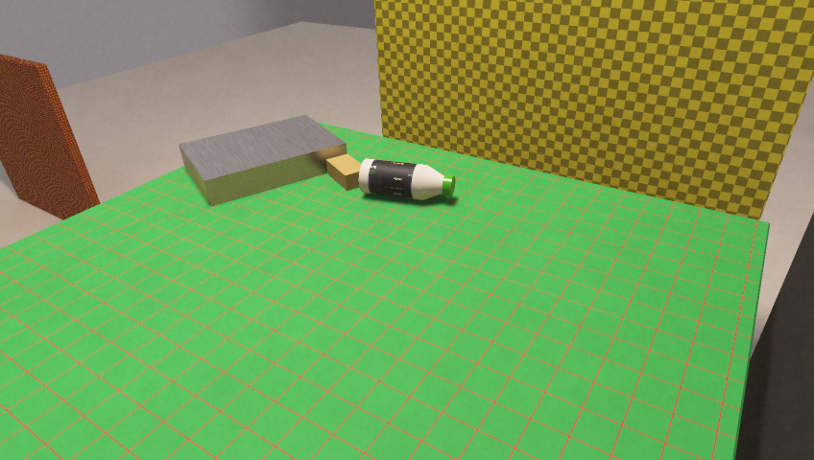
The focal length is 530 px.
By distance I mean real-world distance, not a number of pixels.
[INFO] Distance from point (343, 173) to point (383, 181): 0.08 m
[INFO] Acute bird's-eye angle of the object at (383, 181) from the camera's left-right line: 18°
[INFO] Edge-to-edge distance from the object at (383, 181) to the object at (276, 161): 0.08 m
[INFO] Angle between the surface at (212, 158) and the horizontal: 0°
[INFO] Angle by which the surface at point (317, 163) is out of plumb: 0°
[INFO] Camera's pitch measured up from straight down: 58°
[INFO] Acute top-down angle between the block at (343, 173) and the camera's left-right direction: 58°
